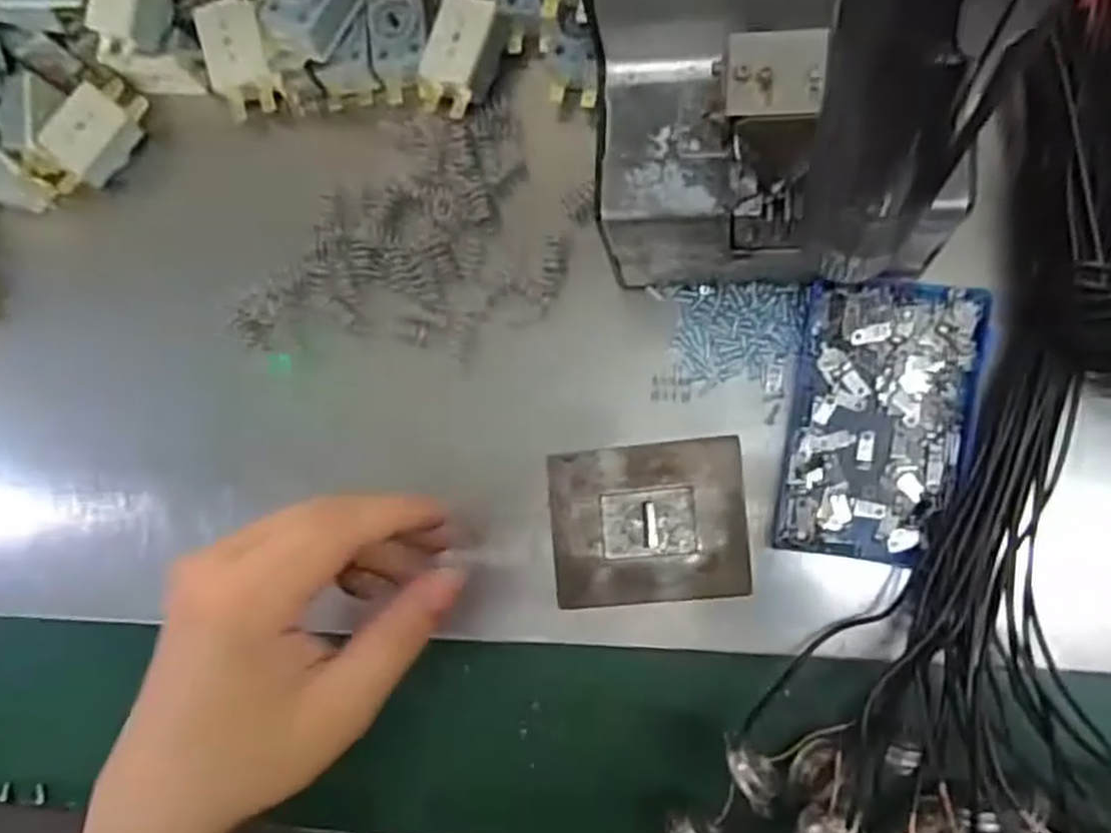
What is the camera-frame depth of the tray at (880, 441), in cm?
32.8
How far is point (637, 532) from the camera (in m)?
0.32
